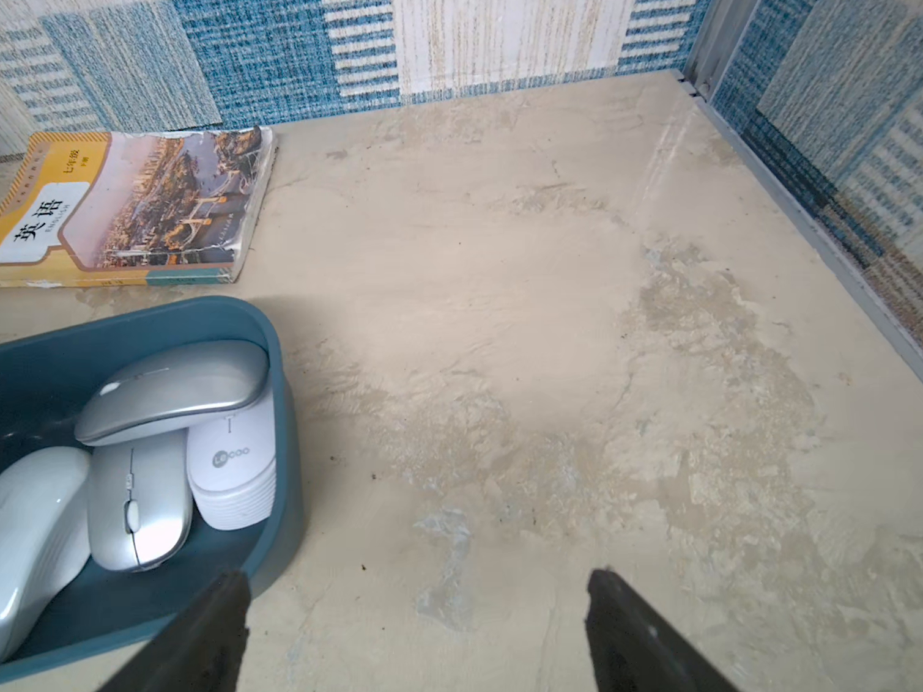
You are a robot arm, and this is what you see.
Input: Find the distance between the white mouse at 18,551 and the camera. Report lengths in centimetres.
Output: 22.2 centimetres
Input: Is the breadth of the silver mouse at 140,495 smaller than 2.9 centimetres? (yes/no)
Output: No
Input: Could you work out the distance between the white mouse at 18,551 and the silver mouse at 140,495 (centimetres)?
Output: 6.4 centimetres
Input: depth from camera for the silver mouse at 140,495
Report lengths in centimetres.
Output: 23.4 centimetres
